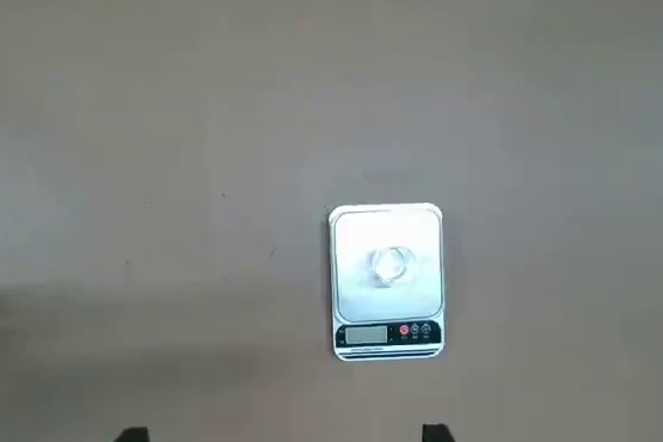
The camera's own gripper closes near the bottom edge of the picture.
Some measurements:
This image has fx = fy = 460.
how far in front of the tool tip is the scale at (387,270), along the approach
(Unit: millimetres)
438mm.
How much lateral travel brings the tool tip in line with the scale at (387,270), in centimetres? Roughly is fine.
Right by 10cm.
